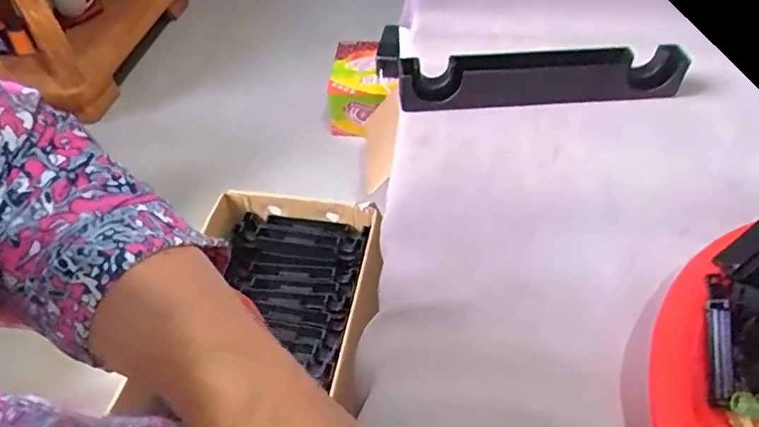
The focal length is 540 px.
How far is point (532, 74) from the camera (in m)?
0.368
